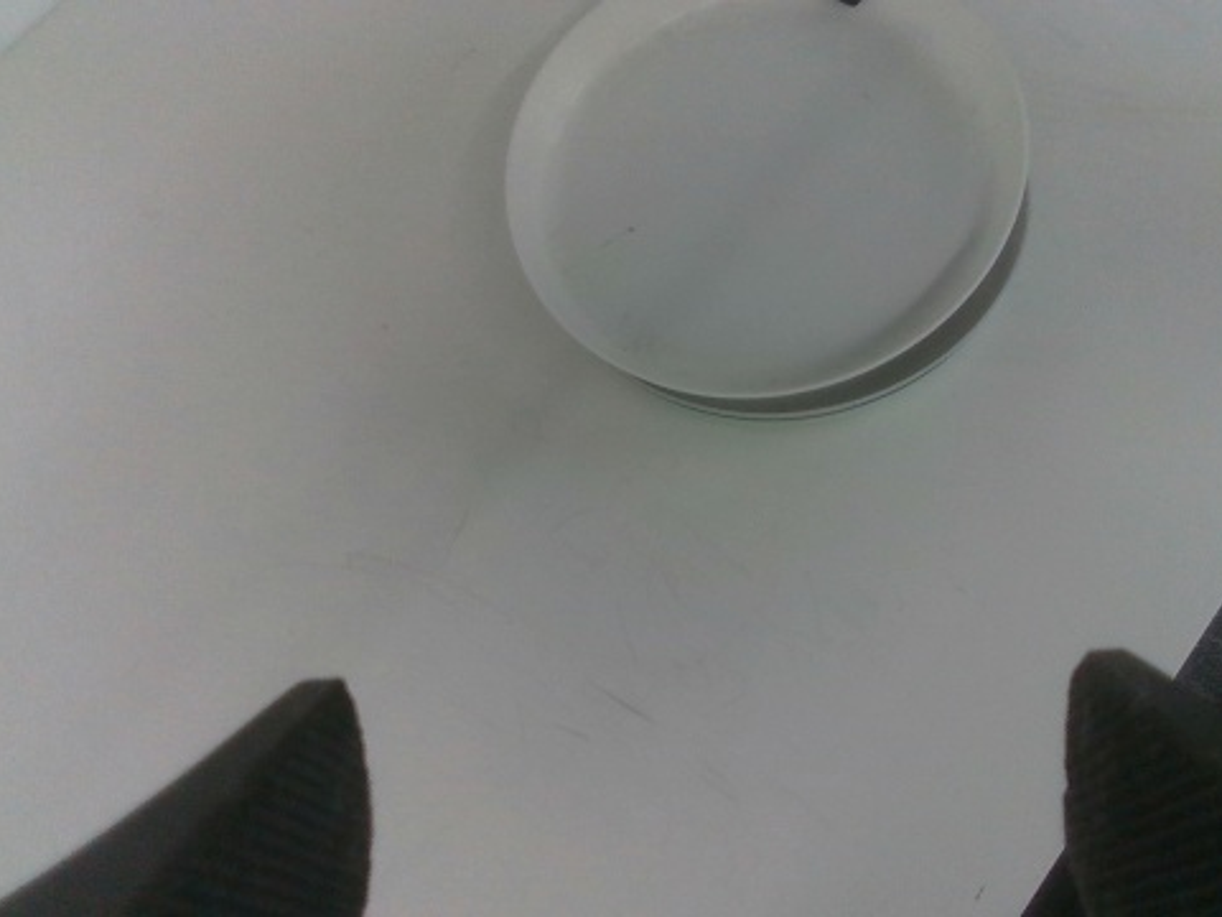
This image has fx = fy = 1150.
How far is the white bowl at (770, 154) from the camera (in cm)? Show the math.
True size ≈ 19.9 cm
Opposite edges: (507, 206), (1019, 206)
Apparent size = 1019 − 507 = 512 px
Distance from the camera = focal length × true size / apparent size = 1150 × 19.9 / 512 = 44.7 cm
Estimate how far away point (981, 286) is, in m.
0.428
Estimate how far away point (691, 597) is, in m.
0.404
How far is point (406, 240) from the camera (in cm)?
49.4
